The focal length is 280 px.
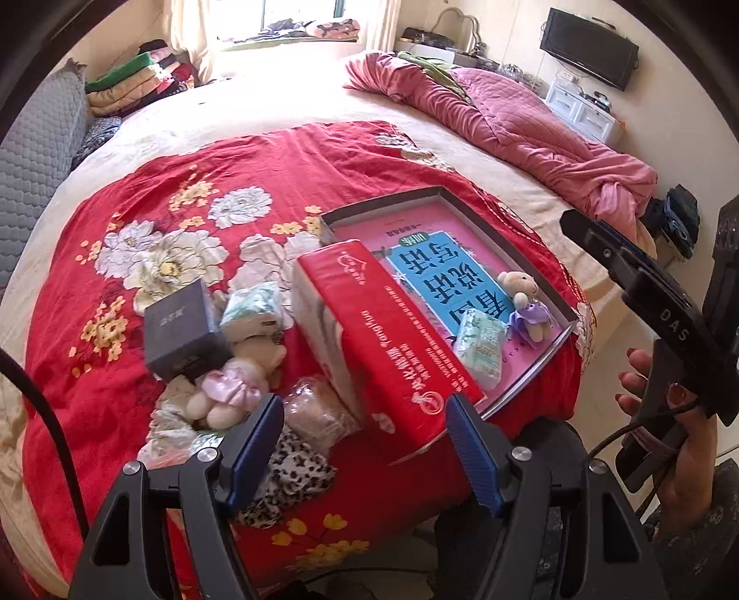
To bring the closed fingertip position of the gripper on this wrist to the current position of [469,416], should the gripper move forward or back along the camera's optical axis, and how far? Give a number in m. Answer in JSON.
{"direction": "back", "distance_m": 0.034}

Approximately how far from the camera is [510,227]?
42.7 centimetres

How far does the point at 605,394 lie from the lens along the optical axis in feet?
2.56

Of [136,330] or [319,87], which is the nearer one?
[136,330]

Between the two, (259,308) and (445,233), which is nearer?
(259,308)

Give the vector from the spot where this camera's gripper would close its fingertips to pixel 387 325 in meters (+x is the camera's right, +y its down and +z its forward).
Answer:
(0.015, -0.033, 0.075)

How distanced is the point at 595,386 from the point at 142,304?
4.216ft

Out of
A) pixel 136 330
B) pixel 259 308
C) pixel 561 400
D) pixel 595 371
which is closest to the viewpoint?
pixel 259 308

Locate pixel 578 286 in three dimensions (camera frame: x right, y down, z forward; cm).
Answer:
(35.7, -6.2, 37.7)

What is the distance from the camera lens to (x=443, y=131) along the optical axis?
686 millimetres

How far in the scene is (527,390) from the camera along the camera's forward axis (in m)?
0.28

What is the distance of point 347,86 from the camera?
2.834 feet

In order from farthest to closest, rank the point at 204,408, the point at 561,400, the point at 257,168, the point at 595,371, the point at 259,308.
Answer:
the point at 595,371 > the point at 257,168 > the point at 561,400 > the point at 259,308 > the point at 204,408

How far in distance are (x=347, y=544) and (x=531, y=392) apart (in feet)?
0.83

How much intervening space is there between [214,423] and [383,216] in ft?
1.12

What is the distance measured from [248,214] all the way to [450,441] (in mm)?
401

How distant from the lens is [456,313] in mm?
321

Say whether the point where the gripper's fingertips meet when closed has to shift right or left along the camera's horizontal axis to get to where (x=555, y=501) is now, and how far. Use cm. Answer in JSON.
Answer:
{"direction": "right", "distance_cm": 5.8}

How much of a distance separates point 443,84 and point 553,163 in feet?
1.74

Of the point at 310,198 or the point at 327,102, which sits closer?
the point at 310,198

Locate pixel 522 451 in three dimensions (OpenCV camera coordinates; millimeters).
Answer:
(49, 40, 73)

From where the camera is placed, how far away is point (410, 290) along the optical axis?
33.0 centimetres

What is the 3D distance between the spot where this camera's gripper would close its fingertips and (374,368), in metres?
0.06

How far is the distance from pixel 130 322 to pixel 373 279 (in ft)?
1.00

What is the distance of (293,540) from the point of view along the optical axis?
186 mm

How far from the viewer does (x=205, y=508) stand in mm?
51

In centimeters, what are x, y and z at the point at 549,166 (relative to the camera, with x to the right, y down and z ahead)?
(47.9, -41.0, 54.6)
